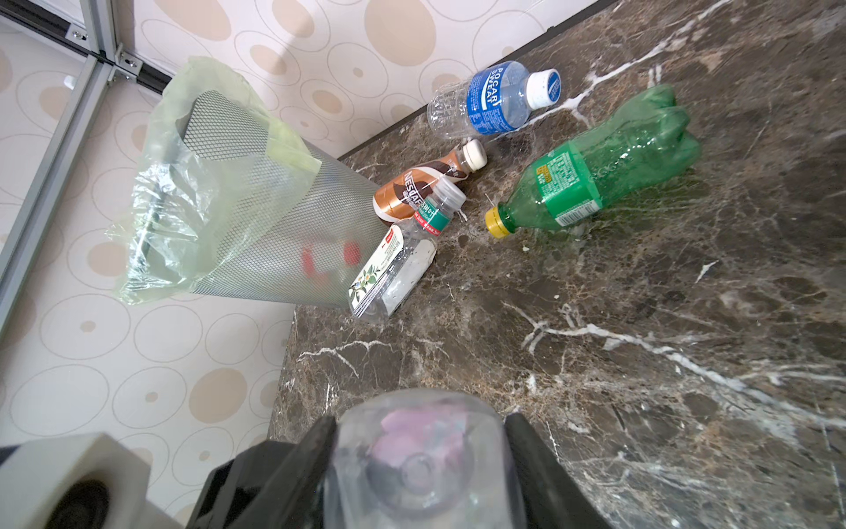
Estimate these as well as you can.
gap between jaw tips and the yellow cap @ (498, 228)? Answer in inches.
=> 8.8in from the fingertips.
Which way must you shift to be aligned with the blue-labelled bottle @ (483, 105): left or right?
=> That's right.
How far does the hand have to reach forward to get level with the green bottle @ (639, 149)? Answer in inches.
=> 6.0in more.
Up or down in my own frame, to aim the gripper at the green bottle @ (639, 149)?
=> It's up.
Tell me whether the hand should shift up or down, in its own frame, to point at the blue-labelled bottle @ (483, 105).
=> It's up.
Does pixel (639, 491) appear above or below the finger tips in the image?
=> Pixel (639, 491) appears below the finger tips in the image.
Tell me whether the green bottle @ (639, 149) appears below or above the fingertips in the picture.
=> The green bottle @ (639, 149) appears above the fingertips in the picture.
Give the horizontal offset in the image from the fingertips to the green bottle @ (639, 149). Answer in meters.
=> Maybe 0.152m right.
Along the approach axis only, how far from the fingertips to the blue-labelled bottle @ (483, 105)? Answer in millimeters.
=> That'd be 295mm.
